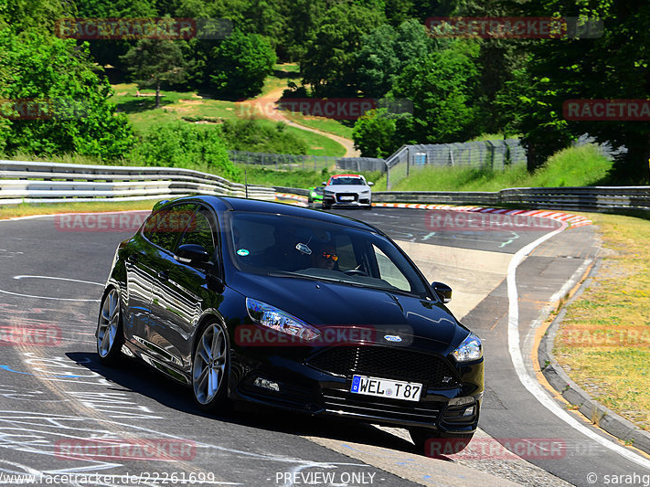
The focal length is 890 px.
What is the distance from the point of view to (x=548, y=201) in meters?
43.2

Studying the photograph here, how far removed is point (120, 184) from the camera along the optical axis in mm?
30113

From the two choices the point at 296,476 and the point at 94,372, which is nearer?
the point at 296,476

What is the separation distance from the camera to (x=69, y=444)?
5.22 m

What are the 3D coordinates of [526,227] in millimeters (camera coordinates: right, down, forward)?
(6831, -559, 30121)

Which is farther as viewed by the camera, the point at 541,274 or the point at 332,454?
the point at 541,274

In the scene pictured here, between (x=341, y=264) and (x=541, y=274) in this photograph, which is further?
(x=541, y=274)

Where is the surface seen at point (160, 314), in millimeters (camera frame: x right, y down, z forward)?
(-1386, 601, 7473)

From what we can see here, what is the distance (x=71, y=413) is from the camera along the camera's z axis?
239 inches

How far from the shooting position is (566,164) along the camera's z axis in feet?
178

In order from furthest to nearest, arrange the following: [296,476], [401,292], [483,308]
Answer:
1. [483,308]
2. [401,292]
3. [296,476]

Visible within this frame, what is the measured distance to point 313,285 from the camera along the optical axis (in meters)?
6.85

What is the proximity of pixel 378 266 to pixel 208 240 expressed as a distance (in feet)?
4.89

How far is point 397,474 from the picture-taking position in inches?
219

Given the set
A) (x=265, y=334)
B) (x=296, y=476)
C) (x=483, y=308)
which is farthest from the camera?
(x=483, y=308)

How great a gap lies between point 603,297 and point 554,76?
103 feet

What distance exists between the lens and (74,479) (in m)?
4.54

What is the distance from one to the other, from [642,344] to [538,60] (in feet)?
122

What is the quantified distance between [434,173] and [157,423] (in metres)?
62.8

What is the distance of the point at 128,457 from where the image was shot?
16.7 ft

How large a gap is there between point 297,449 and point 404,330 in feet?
3.98

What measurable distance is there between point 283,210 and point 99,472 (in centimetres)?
364

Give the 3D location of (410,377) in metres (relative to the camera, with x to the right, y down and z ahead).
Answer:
(0.61, 0.96, 6.32)
